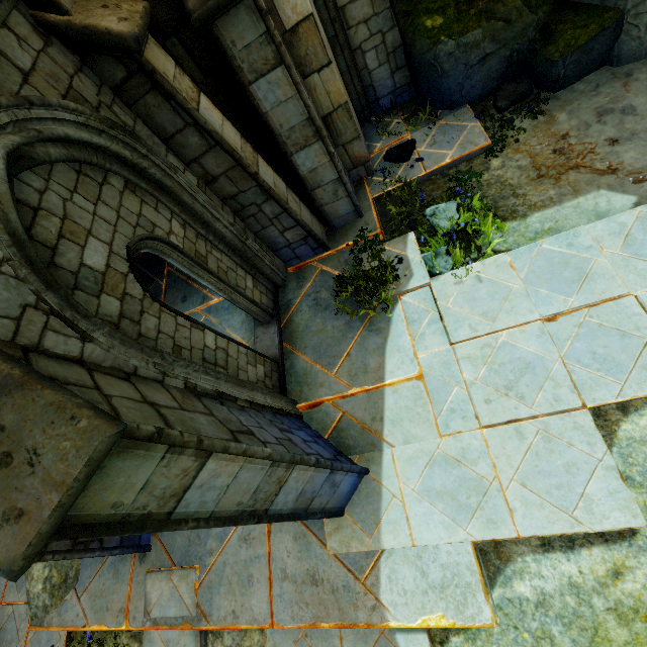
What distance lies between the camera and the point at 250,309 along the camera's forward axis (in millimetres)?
5500

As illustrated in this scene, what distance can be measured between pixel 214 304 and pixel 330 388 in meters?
3.46

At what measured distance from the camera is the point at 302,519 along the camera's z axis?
359 cm

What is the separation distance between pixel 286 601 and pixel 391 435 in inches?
101

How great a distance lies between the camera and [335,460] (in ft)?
13.1

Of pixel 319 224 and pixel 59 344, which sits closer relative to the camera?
pixel 59 344

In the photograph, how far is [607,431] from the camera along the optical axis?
3701 millimetres

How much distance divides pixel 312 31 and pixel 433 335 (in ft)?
14.9

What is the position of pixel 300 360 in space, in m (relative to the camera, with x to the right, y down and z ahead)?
(-0.39, 0.64, 5.58)

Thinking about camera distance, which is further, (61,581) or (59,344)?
(61,581)

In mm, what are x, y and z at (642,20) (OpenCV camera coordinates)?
(4699, -4460, 4766)

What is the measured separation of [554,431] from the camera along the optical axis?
12.3 ft

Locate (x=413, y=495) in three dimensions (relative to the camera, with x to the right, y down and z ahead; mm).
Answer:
(1143, 2177, 4086)

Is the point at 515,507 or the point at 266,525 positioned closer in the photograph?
the point at 515,507

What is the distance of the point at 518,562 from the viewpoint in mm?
3605

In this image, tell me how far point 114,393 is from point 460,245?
513 centimetres

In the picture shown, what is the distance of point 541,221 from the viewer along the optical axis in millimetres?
4918

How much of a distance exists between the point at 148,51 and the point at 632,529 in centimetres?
714

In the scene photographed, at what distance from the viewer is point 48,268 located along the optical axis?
2.63m

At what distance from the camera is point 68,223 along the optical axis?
2.90m

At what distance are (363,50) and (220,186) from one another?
4151 mm

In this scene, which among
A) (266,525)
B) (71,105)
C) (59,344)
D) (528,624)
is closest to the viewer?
(59,344)

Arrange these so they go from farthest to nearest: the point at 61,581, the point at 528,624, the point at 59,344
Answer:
the point at 61,581 → the point at 528,624 → the point at 59,344
